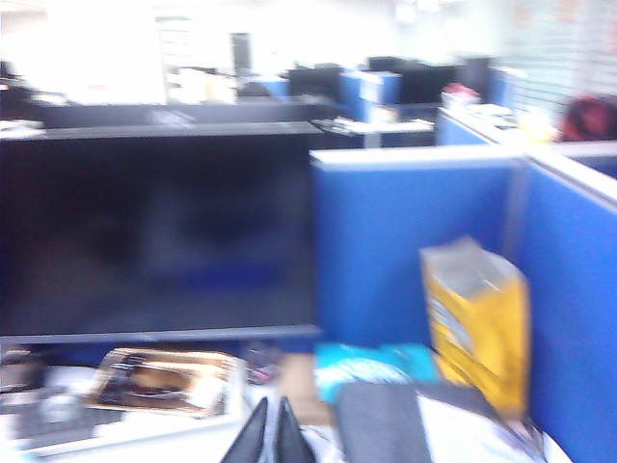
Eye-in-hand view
Q: Please tell me the depth of the spot at pixel <56, 332> as seen from the camera.
A: In this image, the depth of the spot at pixel <56, 332> is roughly 799 mm.
Q: Distance from the spot at pixel <27, 172> to the monitor seen at <155, 231>?
A: The direct distance between the monitor seen at <155, 231> and the spot at pixel <27, 172> works out to 212 mm.
Q: Tell me the distance from the viewpoint to the monitor seen at <155, 231>.
A: The depth at the monitor seen at <155, 231> is 710 mm.
Q: Quick one: depth of the spot at pixel <116, 188>?
A: Looking through the camera, the spot at pixel <116, 188> is about 685 mm away.
Q: Give me the range from the camera to the spot at pixel <520, 365>.
A: From the lens, the spot at pixel <520, 365> is about 702 mm away.
Q: How far into the scene is the spot at pixel <71, 180>, counting from the camera?
A: The distance between the lens and the spot at pixel <71, 180> is 685 mm.
